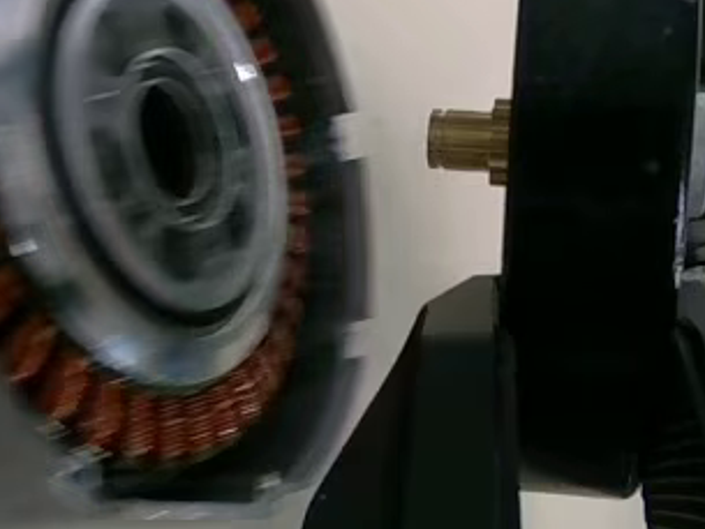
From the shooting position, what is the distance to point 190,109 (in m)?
0.130

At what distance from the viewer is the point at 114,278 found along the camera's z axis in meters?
0.111

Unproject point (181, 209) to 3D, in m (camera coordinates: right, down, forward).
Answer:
(-0.022, -0.007, 0.124)

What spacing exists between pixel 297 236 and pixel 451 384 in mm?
89

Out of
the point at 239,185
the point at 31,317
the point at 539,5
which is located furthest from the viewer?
the point at 239,185

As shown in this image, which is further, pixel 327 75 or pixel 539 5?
pixel 327 75

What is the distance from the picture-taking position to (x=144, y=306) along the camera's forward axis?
4.52 inches

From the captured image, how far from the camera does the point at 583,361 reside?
0.253ft

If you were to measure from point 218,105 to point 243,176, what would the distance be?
0.036 ft

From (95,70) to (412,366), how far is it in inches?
2.33

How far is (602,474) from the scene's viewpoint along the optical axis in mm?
81

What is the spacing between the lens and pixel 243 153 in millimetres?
139

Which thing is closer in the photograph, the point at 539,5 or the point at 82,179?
the point at 539,5

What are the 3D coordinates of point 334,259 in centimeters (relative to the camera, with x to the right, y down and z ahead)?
(-0.3, -0.1, 16.0)

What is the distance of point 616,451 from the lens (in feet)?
0.259

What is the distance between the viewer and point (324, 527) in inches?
2.62

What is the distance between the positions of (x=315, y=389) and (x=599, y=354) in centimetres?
7.7

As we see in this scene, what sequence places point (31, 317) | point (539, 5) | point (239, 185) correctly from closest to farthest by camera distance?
point (539, 5) → point (31, 317) → point (239, 185)

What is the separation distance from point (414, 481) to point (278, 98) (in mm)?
105

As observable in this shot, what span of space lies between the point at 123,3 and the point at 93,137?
20 millimetres

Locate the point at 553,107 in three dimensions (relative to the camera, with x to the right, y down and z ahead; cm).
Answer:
(1.7, -1.3, 7.4)

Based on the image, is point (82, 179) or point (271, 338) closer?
point (82, 179)

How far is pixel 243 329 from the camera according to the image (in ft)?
0.442
